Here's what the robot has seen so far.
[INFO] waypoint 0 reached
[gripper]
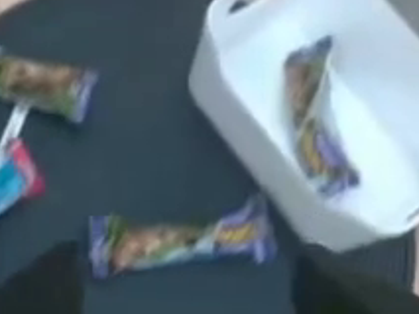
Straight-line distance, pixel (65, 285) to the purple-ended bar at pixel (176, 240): 13.4 in.
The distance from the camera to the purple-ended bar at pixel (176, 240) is 16.7 in.
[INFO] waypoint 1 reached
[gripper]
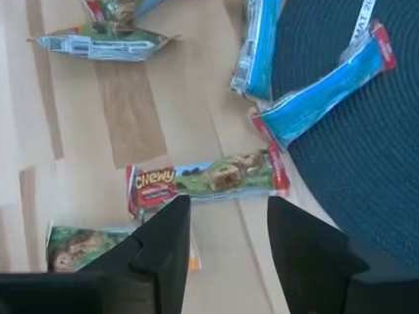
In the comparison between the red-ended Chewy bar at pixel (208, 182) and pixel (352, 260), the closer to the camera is pixel (352, 260).
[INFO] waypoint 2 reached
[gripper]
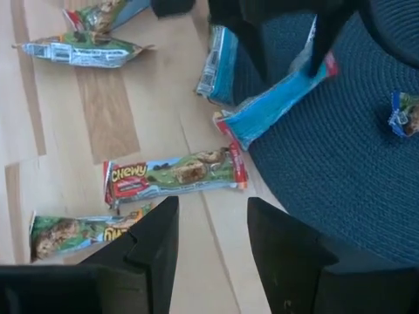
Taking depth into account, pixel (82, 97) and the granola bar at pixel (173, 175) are 5.2 in apart.
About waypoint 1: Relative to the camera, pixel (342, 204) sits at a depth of 9.5 in.
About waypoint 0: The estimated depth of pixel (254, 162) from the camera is 18.5 in.
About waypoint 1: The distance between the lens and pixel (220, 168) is 9.3 in.
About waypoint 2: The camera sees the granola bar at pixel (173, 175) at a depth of 9.2 in.
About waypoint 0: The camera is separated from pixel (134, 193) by 17.8 in.
